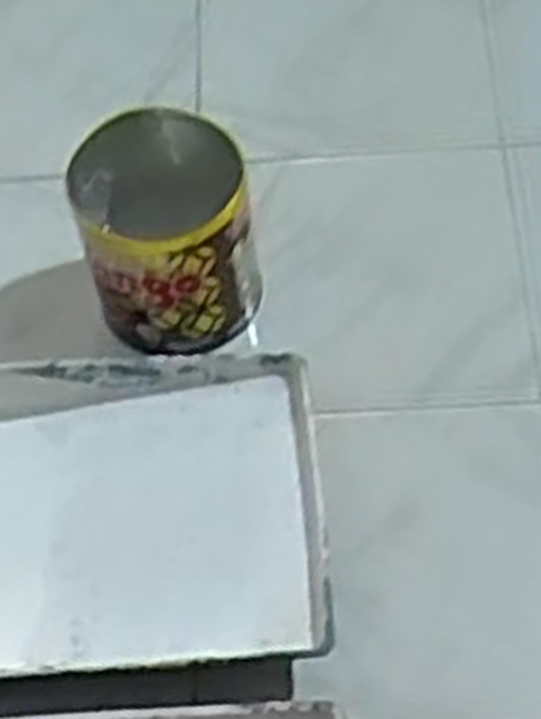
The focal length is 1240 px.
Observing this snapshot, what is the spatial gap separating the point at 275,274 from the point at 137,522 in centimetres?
30.4

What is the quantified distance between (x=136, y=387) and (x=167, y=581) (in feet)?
0.637

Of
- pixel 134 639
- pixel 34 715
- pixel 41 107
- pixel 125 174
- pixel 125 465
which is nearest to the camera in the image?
pixel 34 715

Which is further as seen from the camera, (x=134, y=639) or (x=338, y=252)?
(x=338, y=252)

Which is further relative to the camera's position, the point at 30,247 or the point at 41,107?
the point at 41,107

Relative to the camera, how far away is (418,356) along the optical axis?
1.287 m

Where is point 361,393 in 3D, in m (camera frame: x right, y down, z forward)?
(0.094, 0.036, 1.289)

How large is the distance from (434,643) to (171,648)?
21.7 cm

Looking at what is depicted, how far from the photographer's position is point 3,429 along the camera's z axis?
1.127 m

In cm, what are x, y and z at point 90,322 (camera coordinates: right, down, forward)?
(-17.9, -3.6, 125.3)

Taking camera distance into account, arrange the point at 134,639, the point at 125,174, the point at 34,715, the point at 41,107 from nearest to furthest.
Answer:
the point at 34,715 → the point at 134,639 → the point at 125,174 → the point at 41,107

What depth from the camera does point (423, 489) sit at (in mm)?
1092

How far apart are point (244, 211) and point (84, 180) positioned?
0.181 meters

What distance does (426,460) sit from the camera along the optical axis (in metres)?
1.108

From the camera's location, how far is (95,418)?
113.0 cm

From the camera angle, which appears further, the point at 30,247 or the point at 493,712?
the point at 30,247

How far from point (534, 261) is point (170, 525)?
0.474 metres

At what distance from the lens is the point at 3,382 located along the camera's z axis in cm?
110.8

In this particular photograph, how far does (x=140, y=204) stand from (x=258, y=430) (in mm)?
313

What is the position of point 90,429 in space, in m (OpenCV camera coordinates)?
(-0.163, 0.064, 1.129)

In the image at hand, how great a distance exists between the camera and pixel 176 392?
43.94 inches

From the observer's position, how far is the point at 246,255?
3.884 ft

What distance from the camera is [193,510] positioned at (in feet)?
3.461
